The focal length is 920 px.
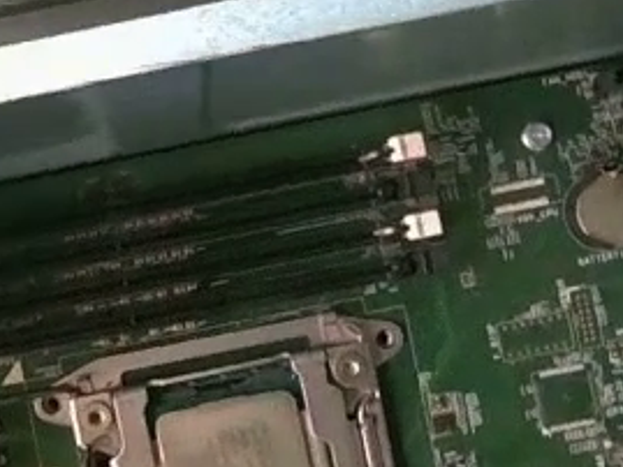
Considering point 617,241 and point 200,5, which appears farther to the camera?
point 617,241

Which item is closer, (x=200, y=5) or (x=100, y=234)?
(x=200, y=5)

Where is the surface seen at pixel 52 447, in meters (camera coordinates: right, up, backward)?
(-0.072, -0.059, -0.246)

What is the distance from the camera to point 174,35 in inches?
4.16

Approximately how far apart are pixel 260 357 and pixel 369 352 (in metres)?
0.029

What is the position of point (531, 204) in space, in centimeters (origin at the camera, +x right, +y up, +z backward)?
(5.9, 0.8, -26.6)

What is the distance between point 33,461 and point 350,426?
0.087 metres

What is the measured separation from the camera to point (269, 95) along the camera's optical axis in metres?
0.211

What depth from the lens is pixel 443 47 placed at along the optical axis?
0.677 ft

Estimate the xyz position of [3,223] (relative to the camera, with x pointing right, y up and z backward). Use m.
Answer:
(-0.085, 0.003, -0.246)

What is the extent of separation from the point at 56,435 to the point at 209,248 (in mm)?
67

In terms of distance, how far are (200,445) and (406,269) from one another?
7.3 cm

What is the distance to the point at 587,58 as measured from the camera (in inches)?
10.38

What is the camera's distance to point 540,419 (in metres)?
0.265

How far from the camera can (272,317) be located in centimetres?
25.5

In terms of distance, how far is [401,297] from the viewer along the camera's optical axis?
260 millimetres

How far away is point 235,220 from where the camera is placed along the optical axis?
25.2 cm

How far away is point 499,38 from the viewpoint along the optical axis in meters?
0.210

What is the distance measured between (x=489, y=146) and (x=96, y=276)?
4.49 inches

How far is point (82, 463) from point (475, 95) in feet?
0.483
